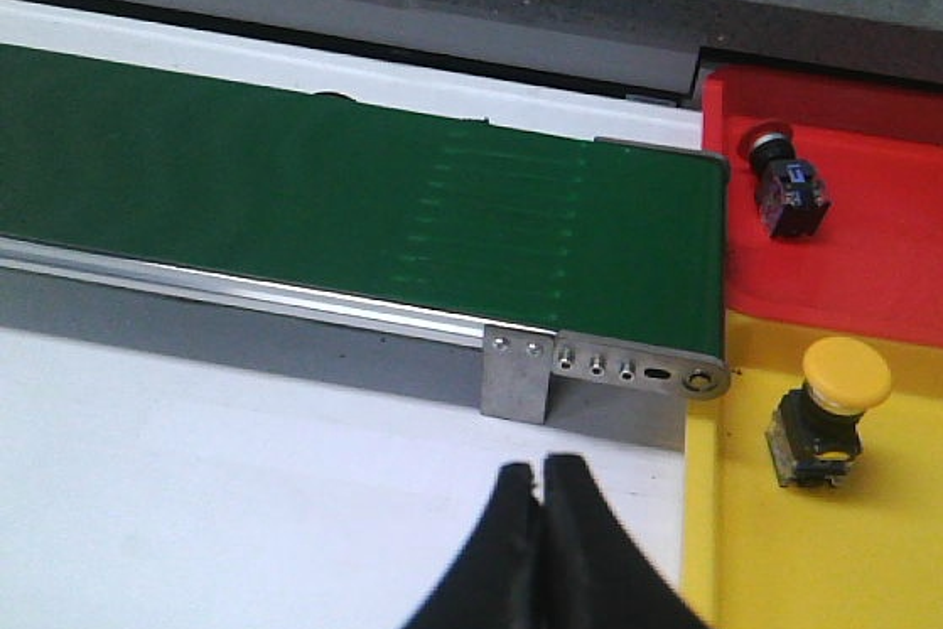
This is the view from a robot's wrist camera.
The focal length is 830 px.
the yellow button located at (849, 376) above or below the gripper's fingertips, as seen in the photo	above
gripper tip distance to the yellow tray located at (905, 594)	318 mm
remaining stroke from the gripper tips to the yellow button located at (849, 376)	226 mm
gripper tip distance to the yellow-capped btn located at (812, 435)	293 mm
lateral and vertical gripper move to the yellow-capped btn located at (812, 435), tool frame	right 122 mm, then down 122 mm
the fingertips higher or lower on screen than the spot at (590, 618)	higher
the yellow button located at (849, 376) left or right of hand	right
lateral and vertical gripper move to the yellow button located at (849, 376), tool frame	right 130 mm, then down 86 mm
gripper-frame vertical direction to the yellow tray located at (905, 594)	down
